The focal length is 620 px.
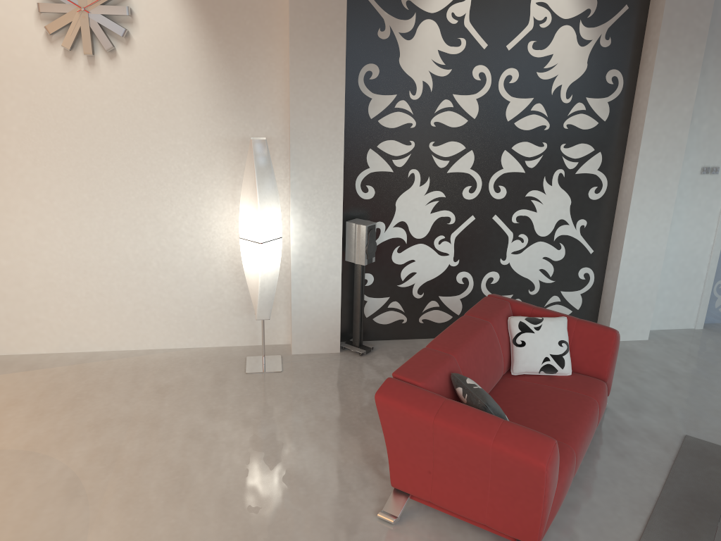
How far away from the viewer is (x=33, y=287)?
16.0ft

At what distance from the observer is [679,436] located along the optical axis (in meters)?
4.19

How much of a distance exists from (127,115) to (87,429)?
222cm

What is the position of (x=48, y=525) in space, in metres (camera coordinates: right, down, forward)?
(-1.62, 1.32, 3.24)

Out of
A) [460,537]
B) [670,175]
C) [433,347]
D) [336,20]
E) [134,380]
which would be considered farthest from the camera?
[670,175]

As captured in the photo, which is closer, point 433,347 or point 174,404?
point 433,347

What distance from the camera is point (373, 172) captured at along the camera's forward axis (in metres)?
4.97

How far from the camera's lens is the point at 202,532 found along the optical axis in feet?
10.6

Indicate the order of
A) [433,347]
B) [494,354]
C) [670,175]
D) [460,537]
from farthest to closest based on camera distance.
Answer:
1. [670,175]
2. [494,354]
3. [433,347]
4. [460,537]

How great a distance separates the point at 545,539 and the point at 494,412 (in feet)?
2.43

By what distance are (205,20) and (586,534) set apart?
160 inches

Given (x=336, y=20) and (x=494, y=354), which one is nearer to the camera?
(x=494, y=354)

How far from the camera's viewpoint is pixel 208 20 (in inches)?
175

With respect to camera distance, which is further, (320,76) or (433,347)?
(320,76)

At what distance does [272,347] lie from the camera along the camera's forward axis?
5271 millimetres

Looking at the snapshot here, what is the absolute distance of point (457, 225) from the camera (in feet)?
17.1

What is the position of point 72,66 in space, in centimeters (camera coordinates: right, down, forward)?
(-203, -144, 440)

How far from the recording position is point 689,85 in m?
4.91

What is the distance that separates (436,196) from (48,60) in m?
3.03

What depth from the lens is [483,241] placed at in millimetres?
5303

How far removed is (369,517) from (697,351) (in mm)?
3600

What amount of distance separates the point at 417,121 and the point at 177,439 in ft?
9.54

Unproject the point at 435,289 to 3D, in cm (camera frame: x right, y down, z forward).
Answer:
(65, 16, 538)
